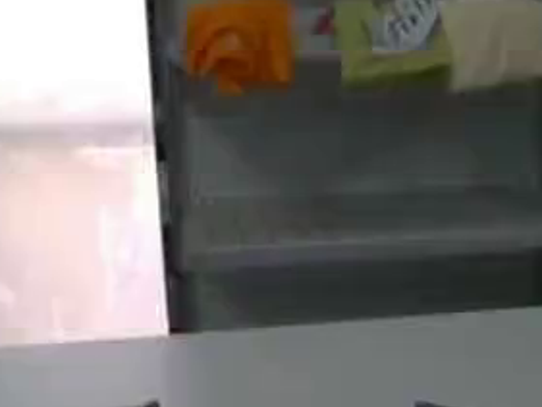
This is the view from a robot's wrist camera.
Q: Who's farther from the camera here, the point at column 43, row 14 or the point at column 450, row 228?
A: Given the point at column 43, row 14 and the point at column 450, row 228, the farther one from the lens is the point at column 43, row 14.
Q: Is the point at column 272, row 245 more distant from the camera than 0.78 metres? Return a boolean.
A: True
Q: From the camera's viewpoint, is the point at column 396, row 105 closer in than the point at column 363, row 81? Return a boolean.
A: False
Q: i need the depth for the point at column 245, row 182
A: Looking through the camera, the point at column 245, row 182 is about 1.53 metres away.
